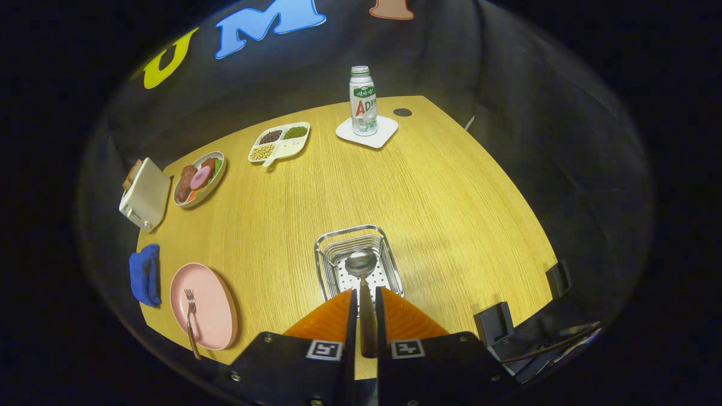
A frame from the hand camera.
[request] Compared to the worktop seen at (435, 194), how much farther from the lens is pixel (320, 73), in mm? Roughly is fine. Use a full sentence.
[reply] The depth of pixel (320, 73) minus the depth of the worktop seen at (435, 194) comes out to 116 mm.
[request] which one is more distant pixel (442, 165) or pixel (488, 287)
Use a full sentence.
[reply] Between pixel (442, 165) and pixel (488, 287), the one lying at greater depth is pixel (442, 165).
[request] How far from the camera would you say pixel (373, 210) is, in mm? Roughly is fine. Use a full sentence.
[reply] The range from the camera to pixel (373, 210) is 333 mm.
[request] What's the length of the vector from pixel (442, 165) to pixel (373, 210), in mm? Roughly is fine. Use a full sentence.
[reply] Taking depth into account, pixel (442, 165) and pixel (373, 210) are 201 mm apart.
